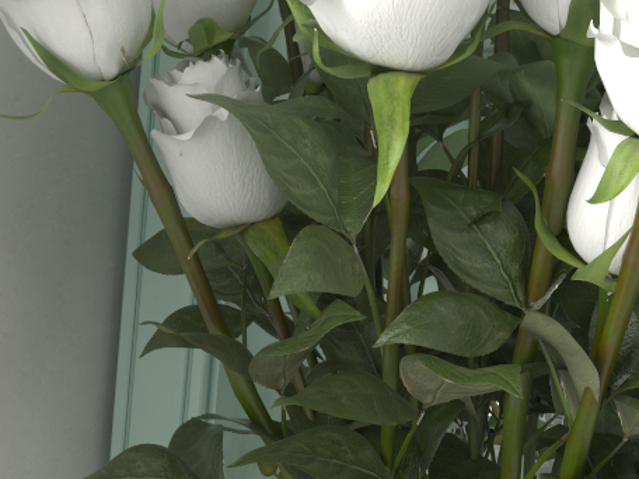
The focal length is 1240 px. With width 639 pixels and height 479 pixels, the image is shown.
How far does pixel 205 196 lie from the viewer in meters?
0.45

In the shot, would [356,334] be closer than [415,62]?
No

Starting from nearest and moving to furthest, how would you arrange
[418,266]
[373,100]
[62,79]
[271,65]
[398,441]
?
[373,100], [62,79], [398,441], [271,65], [418,266]

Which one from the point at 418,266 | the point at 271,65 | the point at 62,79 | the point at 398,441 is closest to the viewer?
the point at 62,79

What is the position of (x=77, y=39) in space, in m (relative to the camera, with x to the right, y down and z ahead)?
(-0.08, -0.07, 0.41)

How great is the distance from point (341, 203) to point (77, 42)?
4.2 inches

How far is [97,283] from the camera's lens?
0.66 metres

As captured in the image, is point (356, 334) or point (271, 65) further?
point (271, 65)

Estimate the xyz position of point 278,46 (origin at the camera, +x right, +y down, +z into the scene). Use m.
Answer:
(-0.02, -0.11, 0.70)

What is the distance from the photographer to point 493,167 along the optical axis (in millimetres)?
514

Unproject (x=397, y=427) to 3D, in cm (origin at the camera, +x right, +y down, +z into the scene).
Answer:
(3, 7, 50)

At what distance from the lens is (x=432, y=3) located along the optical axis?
1.19 feet

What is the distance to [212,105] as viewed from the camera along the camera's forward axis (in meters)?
0.44

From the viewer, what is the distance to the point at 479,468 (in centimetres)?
50

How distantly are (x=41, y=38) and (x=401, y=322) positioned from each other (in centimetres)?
15

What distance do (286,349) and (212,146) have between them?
8 centimetres

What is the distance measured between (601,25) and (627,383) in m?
0.13

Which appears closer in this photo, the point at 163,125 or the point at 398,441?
the point at 163,125

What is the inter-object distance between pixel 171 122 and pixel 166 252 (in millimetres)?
84

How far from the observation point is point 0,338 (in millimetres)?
569

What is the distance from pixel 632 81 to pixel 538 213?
9cm

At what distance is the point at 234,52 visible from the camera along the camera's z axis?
1.87 ft

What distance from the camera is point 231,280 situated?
551mm
